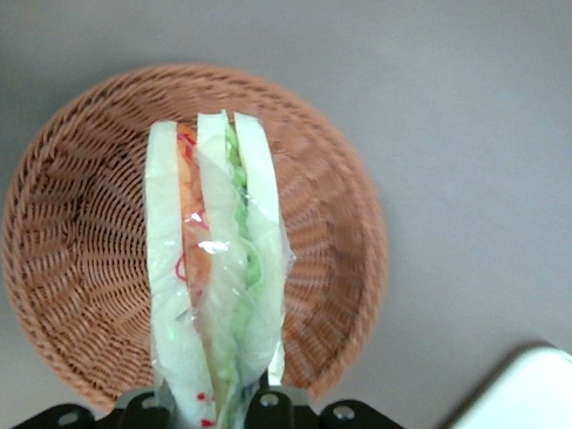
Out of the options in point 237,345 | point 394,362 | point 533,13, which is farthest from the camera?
point 394,362

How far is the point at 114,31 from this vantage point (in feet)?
1.166

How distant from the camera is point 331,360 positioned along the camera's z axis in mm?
364

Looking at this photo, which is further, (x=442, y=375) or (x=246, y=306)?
(x=442, y=375)

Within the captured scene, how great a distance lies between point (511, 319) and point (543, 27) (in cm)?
24.5

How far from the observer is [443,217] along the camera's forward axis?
389mm

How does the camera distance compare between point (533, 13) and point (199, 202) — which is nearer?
point (199, 202)

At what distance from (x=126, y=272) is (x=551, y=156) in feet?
1.205

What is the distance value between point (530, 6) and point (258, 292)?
1.123ft

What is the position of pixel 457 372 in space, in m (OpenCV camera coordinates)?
(0.158, 0.145, 0.421)

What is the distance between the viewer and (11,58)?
0.360m

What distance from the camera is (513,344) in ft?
1.359

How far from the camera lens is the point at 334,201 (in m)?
0.357

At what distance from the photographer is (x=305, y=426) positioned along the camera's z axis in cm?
11.2

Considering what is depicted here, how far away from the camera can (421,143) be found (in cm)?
37.5

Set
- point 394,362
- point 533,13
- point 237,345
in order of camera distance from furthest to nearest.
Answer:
point 394,362
point 533,13
point 237,345

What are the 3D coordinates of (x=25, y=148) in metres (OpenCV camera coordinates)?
(-0.220, -0.056, 0.376)

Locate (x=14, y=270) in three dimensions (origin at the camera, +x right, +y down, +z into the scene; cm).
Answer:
(-20.7, 4.3, 34.0)

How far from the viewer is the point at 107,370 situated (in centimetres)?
37.7

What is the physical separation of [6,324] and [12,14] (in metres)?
0.270

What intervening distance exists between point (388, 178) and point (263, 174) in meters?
0.250

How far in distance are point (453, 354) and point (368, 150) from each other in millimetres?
204

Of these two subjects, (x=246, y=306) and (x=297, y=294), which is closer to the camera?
(x=246, y=306)
